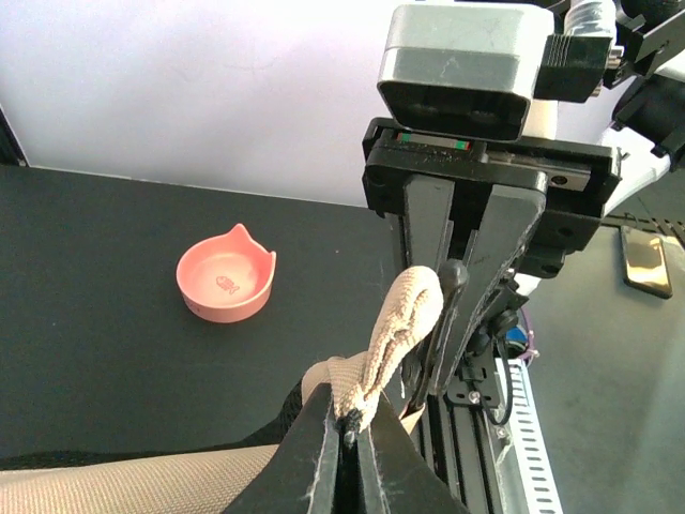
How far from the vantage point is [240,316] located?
0.557 meters

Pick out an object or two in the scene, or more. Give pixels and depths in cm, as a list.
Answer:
- black table (85, 321): 52.9 cm
- pink cat-eared bowl (225, 281): 59.2 cm

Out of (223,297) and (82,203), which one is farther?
(82,203)

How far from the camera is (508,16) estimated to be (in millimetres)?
102

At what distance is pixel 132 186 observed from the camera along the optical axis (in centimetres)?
70.5

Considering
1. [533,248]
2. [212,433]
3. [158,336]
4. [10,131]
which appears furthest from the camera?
[10,131]

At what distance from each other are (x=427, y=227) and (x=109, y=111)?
2.335ft

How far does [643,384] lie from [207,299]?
2.028ft

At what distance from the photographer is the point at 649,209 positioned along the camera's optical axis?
874mm

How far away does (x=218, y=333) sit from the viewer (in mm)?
547

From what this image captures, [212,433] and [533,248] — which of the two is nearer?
[533,248]

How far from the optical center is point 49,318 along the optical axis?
1.725ft

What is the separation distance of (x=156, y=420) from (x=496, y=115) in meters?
0.480

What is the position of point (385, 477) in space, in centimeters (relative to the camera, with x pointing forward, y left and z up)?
(6.1, -0.6, -3.1)

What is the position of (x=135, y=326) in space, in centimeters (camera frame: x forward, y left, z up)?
(53.6, 26.8, -8.5)

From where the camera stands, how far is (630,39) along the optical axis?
0.204 meters

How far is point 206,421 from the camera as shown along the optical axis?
18.57 inches

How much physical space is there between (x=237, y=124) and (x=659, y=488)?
768 millimetres
